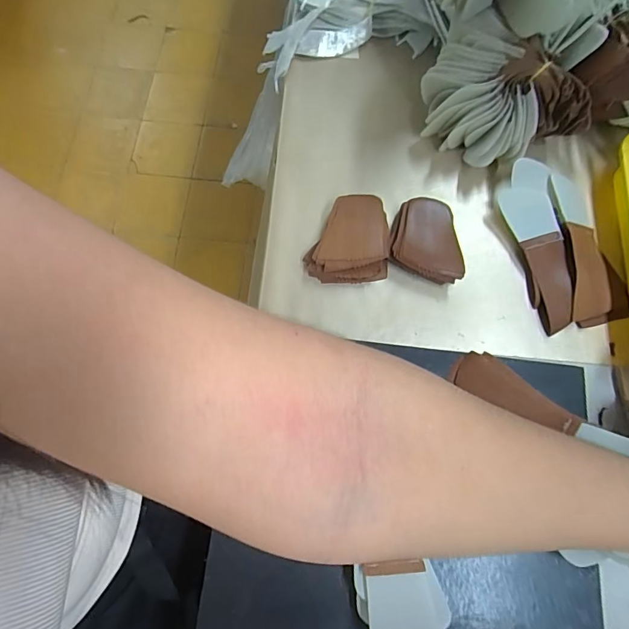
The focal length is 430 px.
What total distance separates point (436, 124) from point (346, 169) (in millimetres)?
104

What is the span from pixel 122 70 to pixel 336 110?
129.7cm

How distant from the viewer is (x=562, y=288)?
0.422 metres

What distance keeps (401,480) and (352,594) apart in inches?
8.82

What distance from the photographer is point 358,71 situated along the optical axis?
51.6 centimetres

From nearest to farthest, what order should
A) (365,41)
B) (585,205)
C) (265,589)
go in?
(265,589) < (585,205) < (365,41)

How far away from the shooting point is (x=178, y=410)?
128 millimetres

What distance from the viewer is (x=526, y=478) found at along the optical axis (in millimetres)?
175

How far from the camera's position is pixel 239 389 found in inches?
5.24

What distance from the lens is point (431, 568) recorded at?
0.329 meters

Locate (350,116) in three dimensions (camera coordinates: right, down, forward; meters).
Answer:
(0.042, -0.229, 0.495)

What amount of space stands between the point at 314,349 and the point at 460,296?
1.013ft

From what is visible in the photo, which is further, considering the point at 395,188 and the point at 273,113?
the point at 273,113

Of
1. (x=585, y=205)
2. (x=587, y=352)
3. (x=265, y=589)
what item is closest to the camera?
(x=265, y=589)

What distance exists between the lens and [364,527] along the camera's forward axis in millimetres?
151

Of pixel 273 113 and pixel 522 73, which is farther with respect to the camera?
pixel 273 113

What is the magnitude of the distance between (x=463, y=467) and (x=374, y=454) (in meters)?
0.038

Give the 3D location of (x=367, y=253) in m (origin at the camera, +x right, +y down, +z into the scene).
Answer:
(0.051, -0.058, 0.412)

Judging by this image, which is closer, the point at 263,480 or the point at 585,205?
the point at 263,480

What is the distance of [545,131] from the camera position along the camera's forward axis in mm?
432

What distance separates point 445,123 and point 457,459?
1.303 ft

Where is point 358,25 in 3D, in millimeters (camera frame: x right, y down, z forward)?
(52, -341, 506)

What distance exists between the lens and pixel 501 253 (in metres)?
0.443
